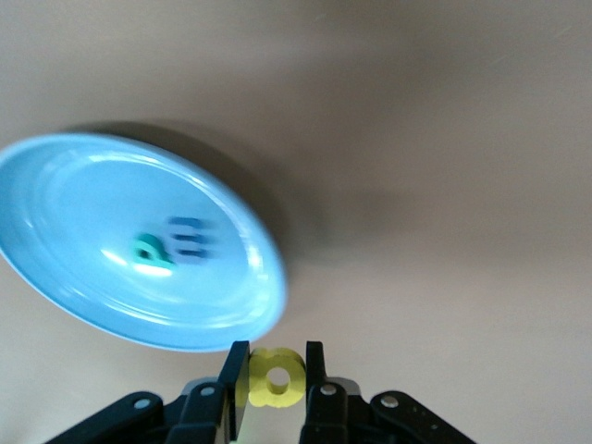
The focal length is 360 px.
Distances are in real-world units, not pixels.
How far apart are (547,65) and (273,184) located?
14.1cm

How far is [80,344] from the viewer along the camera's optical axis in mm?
363

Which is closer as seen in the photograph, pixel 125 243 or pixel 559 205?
pixel 559 205

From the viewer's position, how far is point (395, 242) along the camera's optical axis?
226mm

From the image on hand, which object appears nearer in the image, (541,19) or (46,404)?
(541,19)

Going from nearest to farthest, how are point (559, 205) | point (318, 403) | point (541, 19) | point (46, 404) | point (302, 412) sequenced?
point (318, 403)
point (541, 19)
point (559, 205)
point (302, 412)
point (46, 404)

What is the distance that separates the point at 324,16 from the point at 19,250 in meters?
0.248

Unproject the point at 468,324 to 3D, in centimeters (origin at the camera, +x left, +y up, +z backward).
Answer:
(-12.7, -7.4, -26.8)

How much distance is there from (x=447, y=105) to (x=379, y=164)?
0.043 m

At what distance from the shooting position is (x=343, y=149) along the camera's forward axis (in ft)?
0.622

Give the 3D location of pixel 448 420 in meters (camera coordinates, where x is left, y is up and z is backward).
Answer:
(-0.155, -0.201, -0.368)

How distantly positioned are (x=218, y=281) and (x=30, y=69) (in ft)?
0.535

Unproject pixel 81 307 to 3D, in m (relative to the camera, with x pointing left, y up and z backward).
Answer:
(0.173, -0.065, -0.283)

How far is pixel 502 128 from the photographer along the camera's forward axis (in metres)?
0.172

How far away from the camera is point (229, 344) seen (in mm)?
280

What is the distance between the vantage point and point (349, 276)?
250 mm

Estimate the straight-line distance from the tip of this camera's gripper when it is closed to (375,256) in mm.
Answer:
102

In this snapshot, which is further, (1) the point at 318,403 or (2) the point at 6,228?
(2) the point at 6,228

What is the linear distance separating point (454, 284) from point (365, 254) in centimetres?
6.6

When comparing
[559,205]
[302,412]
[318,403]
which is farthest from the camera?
[302,412]

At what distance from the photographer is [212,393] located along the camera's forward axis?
0.377 ft

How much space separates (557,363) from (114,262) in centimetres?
35.3

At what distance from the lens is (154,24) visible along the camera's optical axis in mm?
161

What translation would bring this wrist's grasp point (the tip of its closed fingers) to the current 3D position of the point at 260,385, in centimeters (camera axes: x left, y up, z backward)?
(0.6, -0.6, 1.2)

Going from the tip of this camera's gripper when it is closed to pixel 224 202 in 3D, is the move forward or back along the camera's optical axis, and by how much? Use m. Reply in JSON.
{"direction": "forward", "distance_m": 0.036}

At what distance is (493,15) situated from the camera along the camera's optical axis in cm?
14.4

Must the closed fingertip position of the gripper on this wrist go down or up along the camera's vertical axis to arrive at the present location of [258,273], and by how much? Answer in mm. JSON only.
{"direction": "up", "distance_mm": 30}
